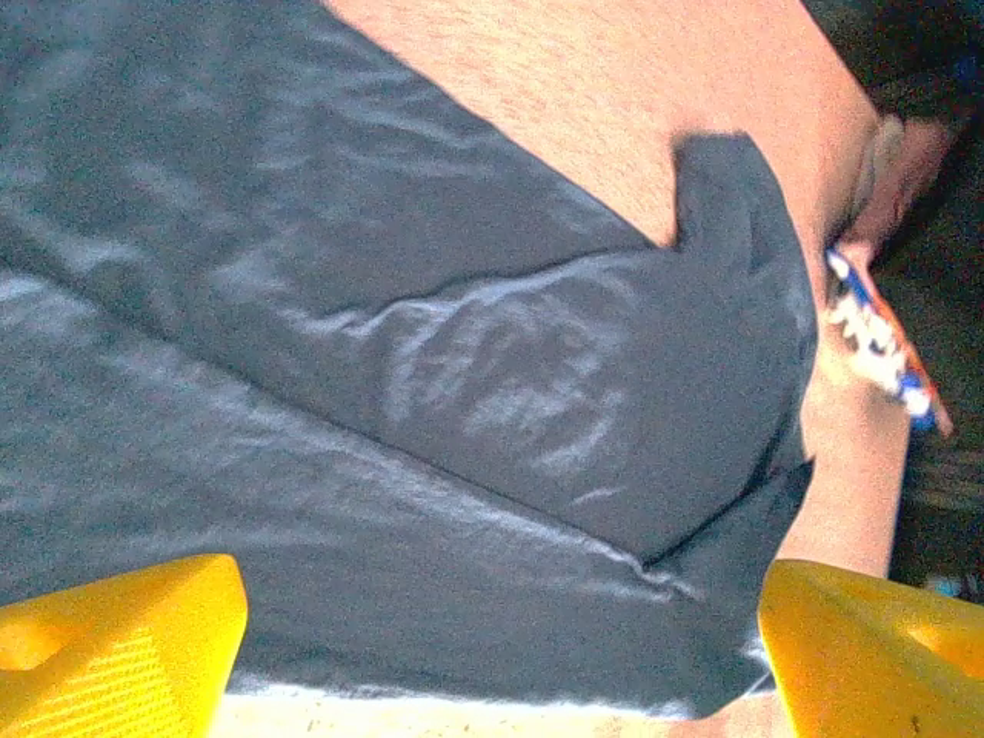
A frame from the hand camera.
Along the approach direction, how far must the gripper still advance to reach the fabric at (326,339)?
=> 19.5 cm
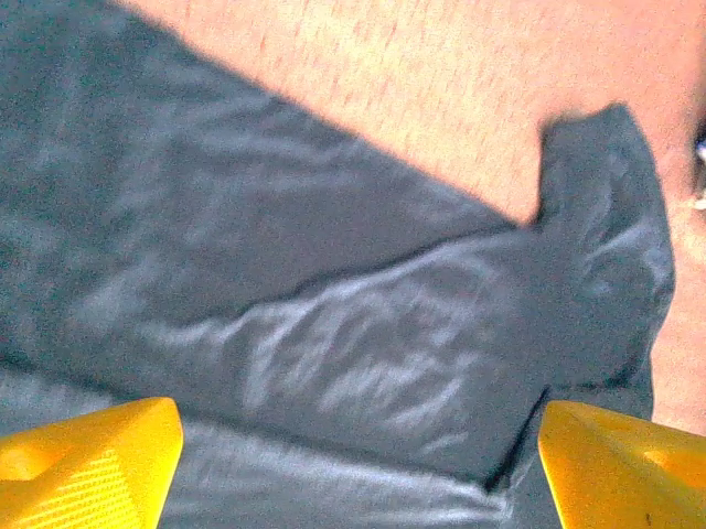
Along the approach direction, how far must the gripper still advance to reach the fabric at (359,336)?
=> 16.7 cm
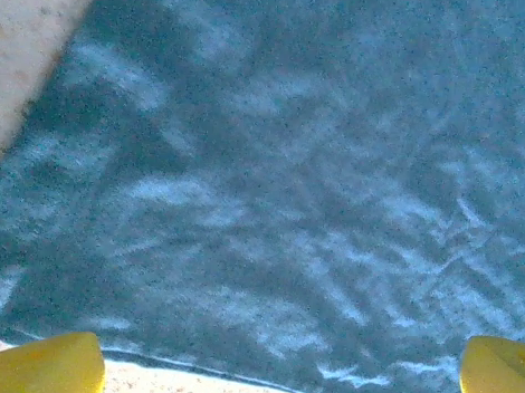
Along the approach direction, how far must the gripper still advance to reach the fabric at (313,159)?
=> 10.0 cm
